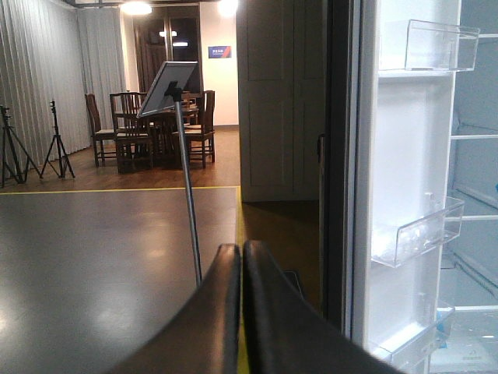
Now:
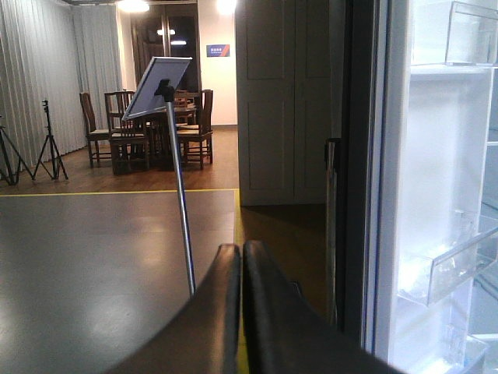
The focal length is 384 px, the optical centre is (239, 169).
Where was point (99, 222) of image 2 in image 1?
[106, 217]
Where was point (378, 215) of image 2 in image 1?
[354, 193]
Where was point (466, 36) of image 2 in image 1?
[430, 45]
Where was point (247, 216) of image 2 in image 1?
[248, 212]
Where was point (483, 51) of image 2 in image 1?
[446, 57]
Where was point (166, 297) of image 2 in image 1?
[172, 284]
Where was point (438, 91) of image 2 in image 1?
[406, 91]
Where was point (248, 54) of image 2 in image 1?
[249, 56]
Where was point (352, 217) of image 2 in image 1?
[333, 196]
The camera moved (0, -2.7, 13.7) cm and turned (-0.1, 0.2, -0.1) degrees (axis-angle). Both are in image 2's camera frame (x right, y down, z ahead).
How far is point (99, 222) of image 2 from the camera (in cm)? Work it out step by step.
Match in image 1: (106, 217)
Lens distortion: small
Corrected for the turn = (106, 217) rotated by (0.1, -0.2, 0.1) degrees = (104, 216)
Shift in y = 216 - 222 = -6 px, too small to triangulate
Depth ≈ 321.0 cm
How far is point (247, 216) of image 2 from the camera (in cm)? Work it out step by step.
Match in image 1: (248, 212)
Lens distortion: small
Corrected for the turn = (248, 212) rotated by (0.1, -0.2, 0.1) degrees = (247, 211)
Shift in y = 211 - 216 = -5 px, too small to triangulate
Depth ≈ 329.6 cm
